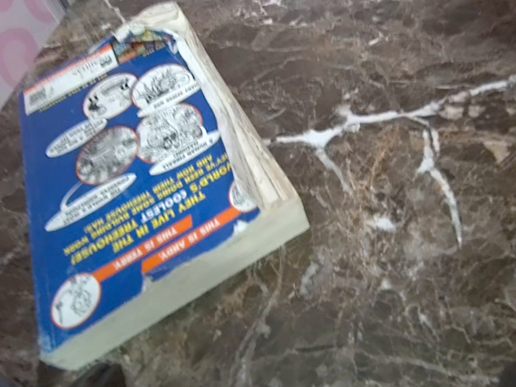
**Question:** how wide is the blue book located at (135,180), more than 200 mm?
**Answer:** No.

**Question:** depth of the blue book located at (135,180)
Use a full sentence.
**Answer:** Relative to the camera, the blue book located at (135,180) sits at a depth of 212 mm.

